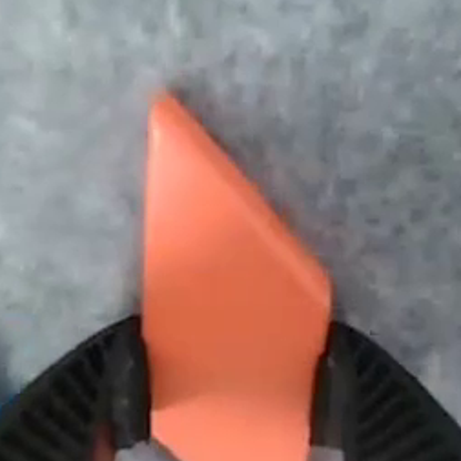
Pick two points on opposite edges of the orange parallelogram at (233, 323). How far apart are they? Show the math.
True span ≈ 2.6 cm
Edges: (141, 320), (331, 327)
Apparent span = √((331 - 141)² + (327 - 320)²) = 190 px
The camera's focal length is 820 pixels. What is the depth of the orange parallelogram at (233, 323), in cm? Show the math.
Distance from the camera = focal length × true span / apparent span = 820 × 2.6 / 190 = 11.2 cm
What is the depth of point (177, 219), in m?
0.11
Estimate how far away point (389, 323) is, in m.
0.12
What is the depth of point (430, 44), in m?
0.10
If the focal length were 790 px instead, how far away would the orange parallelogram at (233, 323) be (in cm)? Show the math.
Distance from the camera = focal length × true span / apparent span = 790 × 2.6 / 190 = 10.8 cm
